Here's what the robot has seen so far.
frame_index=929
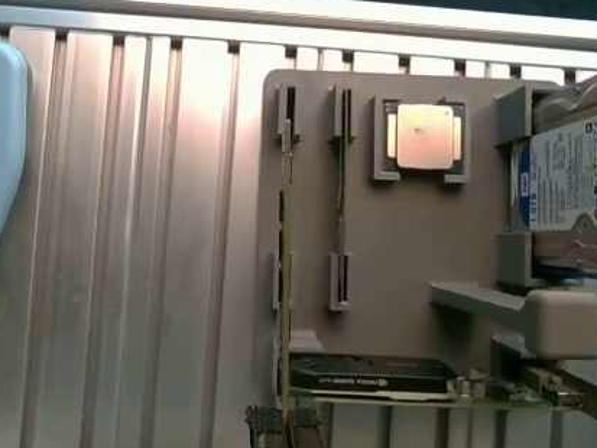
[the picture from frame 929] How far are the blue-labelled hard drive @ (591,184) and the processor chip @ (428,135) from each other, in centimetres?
~10.7 cm
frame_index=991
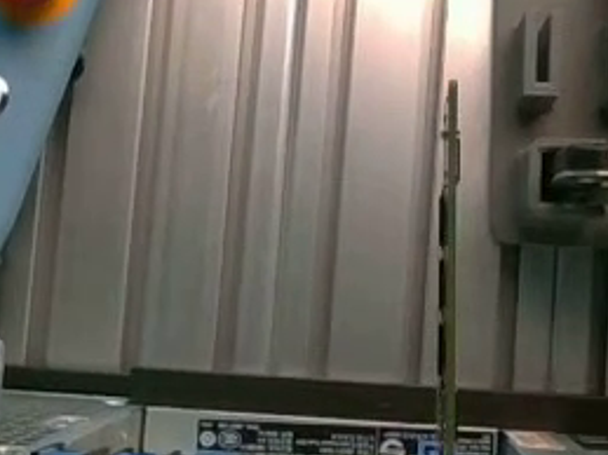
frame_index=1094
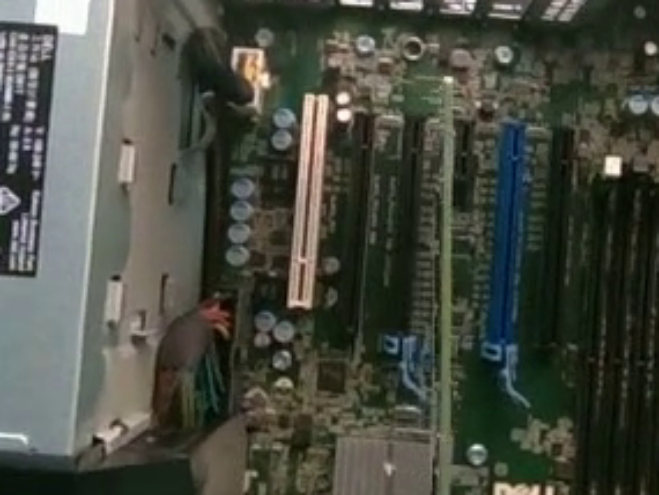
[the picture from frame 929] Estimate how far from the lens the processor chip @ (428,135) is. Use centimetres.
Approximately 38.0 cm.
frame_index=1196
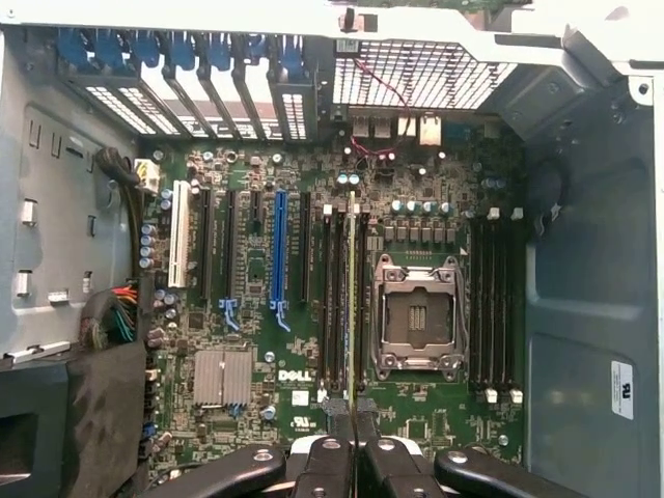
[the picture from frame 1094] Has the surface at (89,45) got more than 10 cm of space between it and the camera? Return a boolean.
True
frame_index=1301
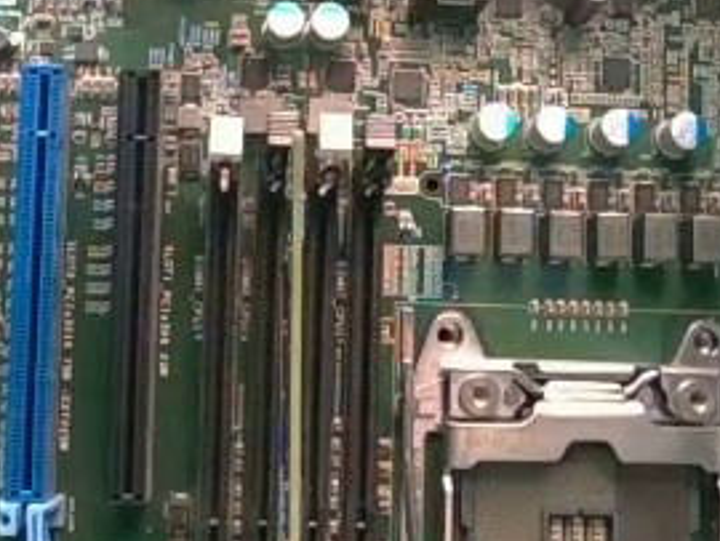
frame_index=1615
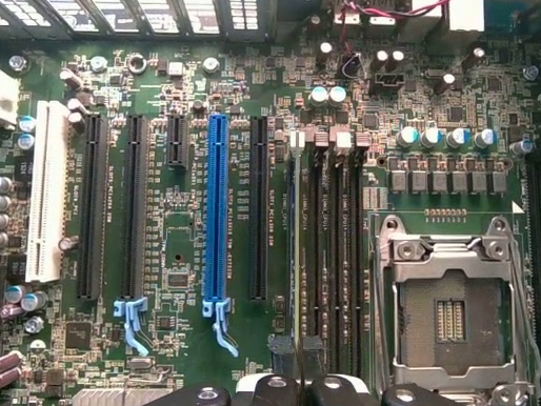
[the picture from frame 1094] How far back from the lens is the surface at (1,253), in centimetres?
I'd say 23.5 cm.
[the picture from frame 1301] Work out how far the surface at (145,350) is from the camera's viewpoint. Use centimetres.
21.3 cm from the camera.
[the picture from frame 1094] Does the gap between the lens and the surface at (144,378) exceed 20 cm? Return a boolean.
True
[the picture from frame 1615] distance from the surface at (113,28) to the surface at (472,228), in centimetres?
I'd say 21.0 cm.
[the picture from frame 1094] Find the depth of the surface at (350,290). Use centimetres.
Maybe 36.8 cm.
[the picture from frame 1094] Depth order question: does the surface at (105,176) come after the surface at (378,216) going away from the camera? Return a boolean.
False
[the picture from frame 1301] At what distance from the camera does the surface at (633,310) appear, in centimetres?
Close to 23.5 cm.
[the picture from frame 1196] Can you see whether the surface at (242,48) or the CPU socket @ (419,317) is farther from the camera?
The CPU socket @ (419,317).
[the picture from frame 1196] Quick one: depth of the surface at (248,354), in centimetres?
That's 33.1 cm.
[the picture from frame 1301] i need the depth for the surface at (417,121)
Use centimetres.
23.2 cm from the camera.
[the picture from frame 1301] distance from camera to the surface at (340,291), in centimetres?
22.4 cm from the camera.
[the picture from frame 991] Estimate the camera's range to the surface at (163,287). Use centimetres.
Somewhere near 40.1 cm.
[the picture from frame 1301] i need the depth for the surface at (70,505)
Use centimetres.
21.5 cm from the camera.
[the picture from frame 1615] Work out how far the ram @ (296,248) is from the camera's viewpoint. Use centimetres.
Estimated at 20.5 cm.
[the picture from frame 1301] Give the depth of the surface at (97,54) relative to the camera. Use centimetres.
Depth: 22.2 cm.
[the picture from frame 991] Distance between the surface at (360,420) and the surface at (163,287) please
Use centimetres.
Approximately 10.1 cm.
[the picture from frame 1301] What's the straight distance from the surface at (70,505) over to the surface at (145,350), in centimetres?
Roughly 3.7 cm.
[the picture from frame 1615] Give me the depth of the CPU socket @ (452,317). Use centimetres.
Looks like 20.6 cm.
